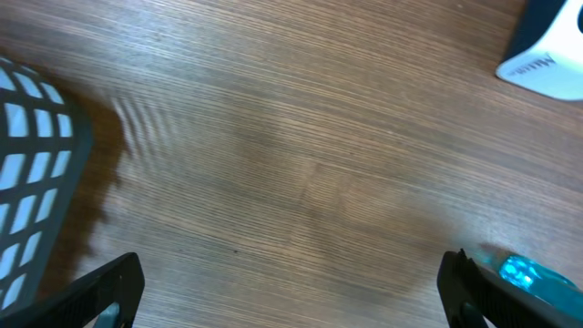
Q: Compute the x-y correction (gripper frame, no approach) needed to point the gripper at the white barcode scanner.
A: right 0.207 meters, then up 0.038 meters
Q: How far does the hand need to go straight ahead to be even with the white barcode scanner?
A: 0.182 meters
